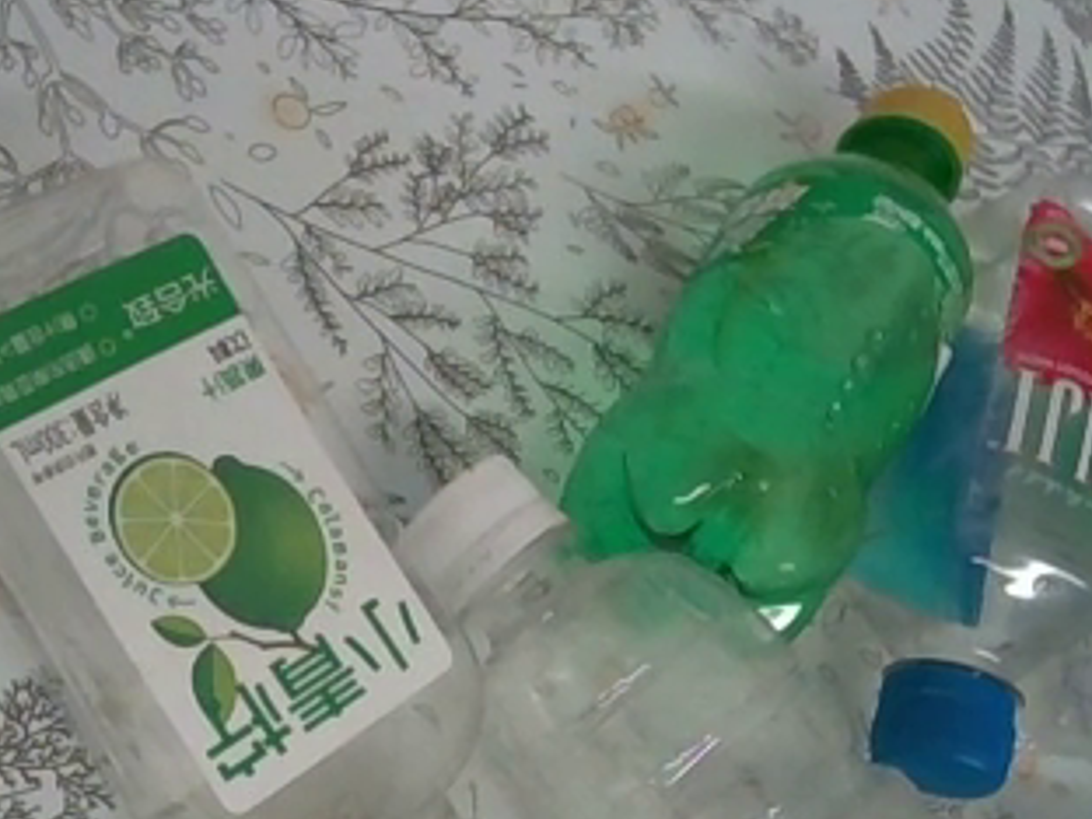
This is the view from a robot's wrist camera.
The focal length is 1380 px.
[INFO] width of the green bottle seen at (799, 351) in scene: 5.9 centimeters.
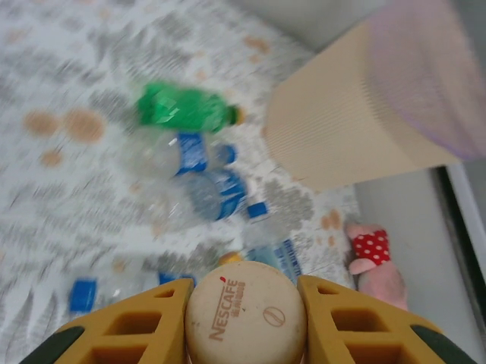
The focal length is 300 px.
[INFO] width of the red dotted dress in scene: 6.9 centimeters.
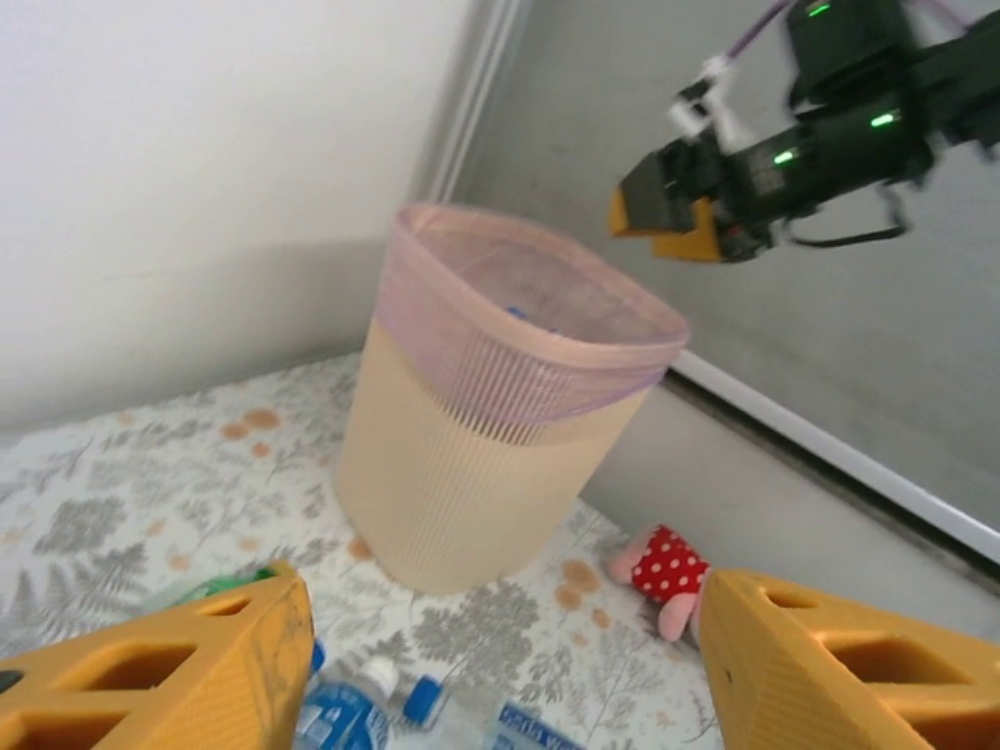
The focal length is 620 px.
[INFO] width of the beige bin in scene: 24.4 centimeters.
